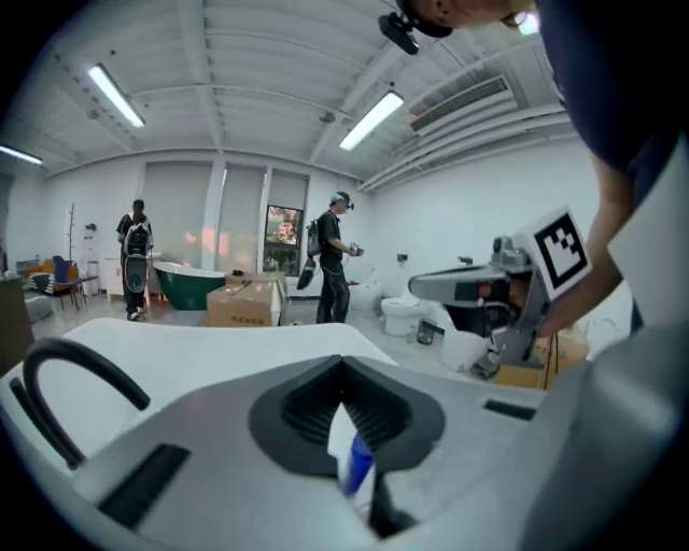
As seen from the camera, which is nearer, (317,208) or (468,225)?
(468,225)

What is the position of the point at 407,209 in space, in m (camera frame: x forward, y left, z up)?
(2.666, -1.139, 1.186)

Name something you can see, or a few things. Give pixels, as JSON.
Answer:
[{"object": "bottle", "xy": [354, 469]}]

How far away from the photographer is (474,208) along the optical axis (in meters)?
1.645

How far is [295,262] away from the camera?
326.6 cm

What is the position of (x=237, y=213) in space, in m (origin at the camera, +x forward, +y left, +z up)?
(2.528, 1.922, 1.125)

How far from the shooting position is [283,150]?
2.395 meters

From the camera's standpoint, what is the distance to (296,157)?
8.293ft

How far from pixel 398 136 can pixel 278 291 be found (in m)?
2.720

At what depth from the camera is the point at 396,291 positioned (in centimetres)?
287.0

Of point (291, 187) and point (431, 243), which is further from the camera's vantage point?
point (291, 187)

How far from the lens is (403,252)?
9.099 feet

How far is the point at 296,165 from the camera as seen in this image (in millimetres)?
2767

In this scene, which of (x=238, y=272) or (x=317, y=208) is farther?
(x=317, y=208)

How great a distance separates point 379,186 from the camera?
3251mm

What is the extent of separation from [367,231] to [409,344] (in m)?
2.590

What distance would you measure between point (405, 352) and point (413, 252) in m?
1.627

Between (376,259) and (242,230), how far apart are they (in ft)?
8.857
